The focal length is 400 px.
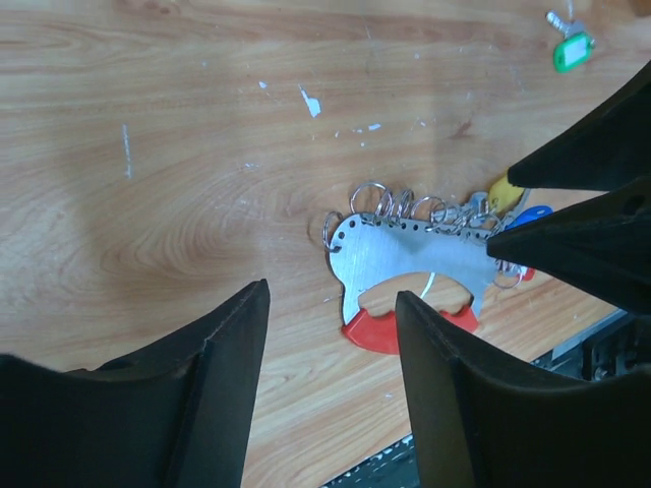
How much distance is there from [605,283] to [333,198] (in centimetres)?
14.1

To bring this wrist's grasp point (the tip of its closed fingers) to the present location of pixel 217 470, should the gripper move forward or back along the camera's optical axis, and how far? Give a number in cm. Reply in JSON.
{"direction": "back", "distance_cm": 5.8}

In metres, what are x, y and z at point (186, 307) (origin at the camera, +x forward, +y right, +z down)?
(0.190, -0.070, 0.029)

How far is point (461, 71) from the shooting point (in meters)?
0.26

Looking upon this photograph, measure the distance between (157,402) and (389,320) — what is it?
8.02 inches

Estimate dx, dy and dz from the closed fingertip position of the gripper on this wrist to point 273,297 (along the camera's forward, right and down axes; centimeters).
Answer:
(6.3, -3.1, 0.8)

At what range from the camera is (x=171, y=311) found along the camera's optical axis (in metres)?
0.19

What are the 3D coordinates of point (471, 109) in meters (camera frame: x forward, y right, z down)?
(0.271, 0.096, -0.095)

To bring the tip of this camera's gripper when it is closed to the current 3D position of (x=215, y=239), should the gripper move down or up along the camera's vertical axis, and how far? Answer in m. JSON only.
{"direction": "up", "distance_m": 0.022}

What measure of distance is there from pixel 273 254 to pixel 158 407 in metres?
0.15

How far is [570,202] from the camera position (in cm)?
34.9

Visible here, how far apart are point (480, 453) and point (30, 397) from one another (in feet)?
0.21

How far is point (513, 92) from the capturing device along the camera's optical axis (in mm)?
291

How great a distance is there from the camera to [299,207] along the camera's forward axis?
0.702ft

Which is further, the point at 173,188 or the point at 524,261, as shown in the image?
the point at 524,261

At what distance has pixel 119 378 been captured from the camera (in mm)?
58

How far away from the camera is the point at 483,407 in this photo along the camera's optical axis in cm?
6.4

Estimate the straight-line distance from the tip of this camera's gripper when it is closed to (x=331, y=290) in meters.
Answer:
0.08

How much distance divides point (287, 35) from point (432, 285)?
0.585 feet

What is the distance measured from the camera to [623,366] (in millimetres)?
427

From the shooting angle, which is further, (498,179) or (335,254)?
(498,179)

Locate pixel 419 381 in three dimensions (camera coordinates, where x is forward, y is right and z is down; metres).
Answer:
(0.109, 0.024, 0.037)

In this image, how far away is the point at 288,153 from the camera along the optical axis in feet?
0.68

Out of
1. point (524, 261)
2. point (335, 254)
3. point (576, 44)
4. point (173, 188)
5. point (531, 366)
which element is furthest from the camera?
point (576, 44)

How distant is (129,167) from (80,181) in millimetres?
20

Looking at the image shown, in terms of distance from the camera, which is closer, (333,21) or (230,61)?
(230,61)

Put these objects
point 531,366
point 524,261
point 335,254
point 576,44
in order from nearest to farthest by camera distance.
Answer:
point 531,366
point 524,261
point 335,254
point 576,44
